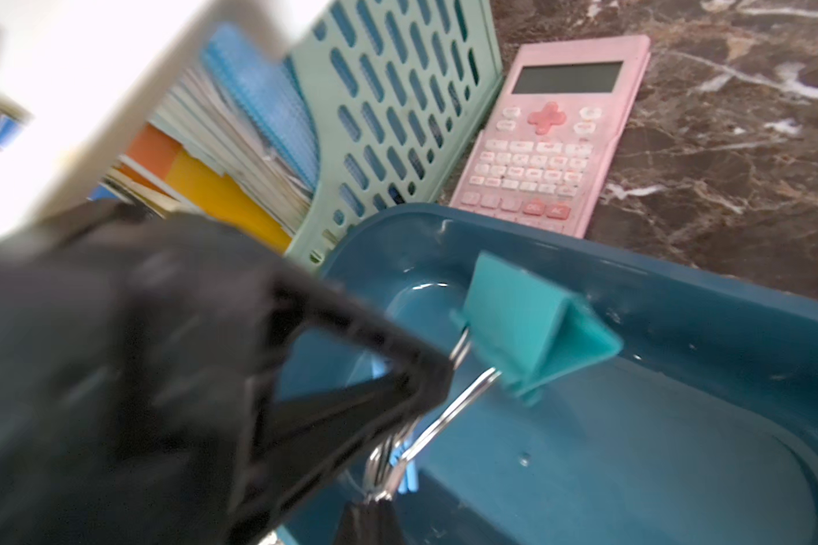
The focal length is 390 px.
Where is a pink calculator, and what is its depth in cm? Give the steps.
Pixel: (540, 160)
Opposite edges: (496, 102), (616, 145)
Size in pixels = sqrt((616 - 496)**2 + (145 - 102)**2) = 127 px
Physical size ~ 8.0 cm
Distance = focal length * physical size / size in pixels = 390 * 8.0 / 127 = 24.6 cm
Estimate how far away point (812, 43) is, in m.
0.20
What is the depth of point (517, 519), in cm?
18.8
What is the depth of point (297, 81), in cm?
16.9
